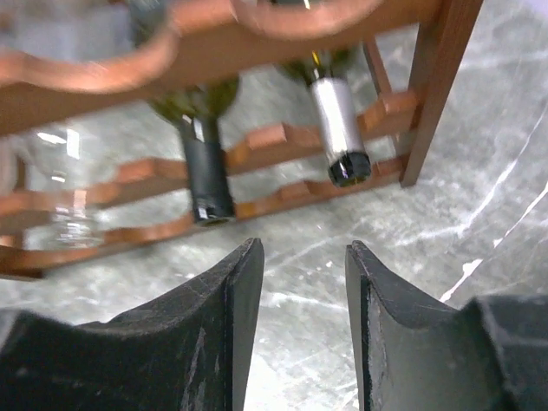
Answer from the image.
How far are the pincers' tips from the black cap near 349,172 in metres?

0.106m

My fingers vs the wine bottle near 318,70: how far apart, left to right in metres?

0.005m to the right

What's the sideways correction so the jaws line up with the wine rack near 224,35 in metres?

0.035m to the left

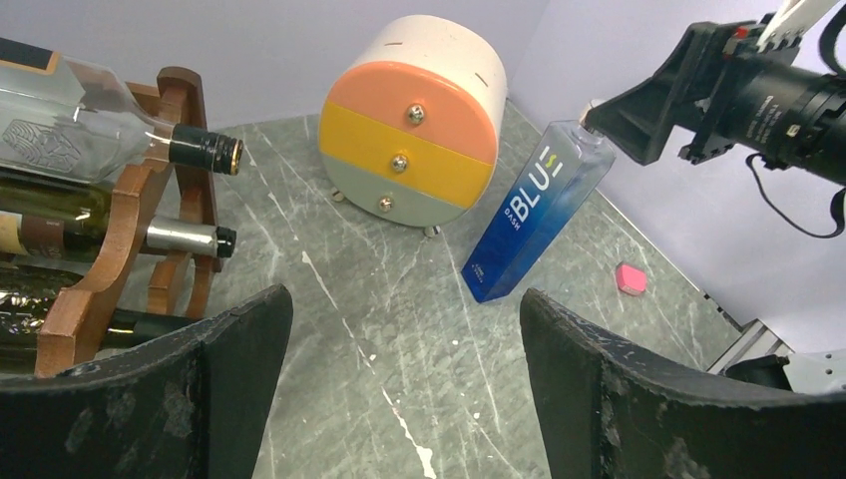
How far are the pincers' tips from the blue bottle near 571,160 in metres?

0.333m

My fingers vs the dark labelled bottle near 30,283: how far apart, left to right in metres?

0.263m to the left

What's the sideways correction so the jaws line up with the wine bottle near 78,129 in metres?

0.213m to the left

